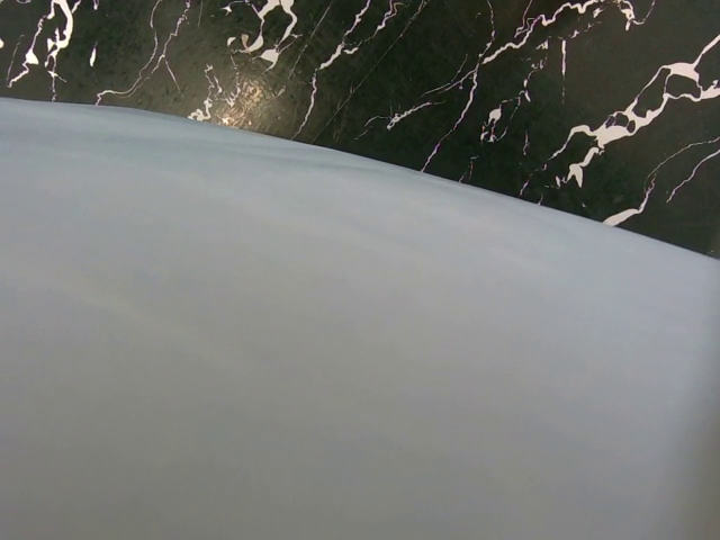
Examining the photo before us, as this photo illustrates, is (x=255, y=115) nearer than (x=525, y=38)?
No

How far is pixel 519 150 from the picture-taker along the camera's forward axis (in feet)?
0.82

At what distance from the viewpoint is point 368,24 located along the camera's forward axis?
9.44 inches

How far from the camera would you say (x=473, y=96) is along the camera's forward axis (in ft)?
0.80

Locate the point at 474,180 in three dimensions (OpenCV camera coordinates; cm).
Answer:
(6.4, -5.5, 25.7)

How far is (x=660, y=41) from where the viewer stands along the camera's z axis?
0.748ft

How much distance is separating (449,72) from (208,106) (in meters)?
0.14

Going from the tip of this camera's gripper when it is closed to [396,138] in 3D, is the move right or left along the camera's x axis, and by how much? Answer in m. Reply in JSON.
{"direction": "right", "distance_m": 0.020}

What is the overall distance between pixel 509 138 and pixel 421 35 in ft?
0.24

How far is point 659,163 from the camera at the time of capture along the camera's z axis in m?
0.24

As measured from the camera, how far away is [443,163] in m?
0.26

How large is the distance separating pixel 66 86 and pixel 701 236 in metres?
0.39

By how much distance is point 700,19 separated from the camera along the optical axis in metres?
0.22

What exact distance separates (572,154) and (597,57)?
5.1 centimetres

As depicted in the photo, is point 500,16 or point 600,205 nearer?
point 500,16

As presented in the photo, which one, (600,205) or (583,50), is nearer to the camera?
(583,50)

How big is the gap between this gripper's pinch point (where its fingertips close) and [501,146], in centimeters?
15.8

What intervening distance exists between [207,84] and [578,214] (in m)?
0.23

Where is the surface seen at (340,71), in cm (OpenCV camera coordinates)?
(-1.4, -11.5, 24.8)

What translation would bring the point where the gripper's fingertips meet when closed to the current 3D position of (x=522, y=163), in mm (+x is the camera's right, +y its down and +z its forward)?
(92, -83, 102)

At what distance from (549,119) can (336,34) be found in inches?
5.01

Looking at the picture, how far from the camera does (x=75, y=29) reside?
0.26 m

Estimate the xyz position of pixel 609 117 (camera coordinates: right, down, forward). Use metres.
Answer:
(0.135, -0.087, 0.240)

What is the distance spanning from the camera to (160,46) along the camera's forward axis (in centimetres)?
25.4
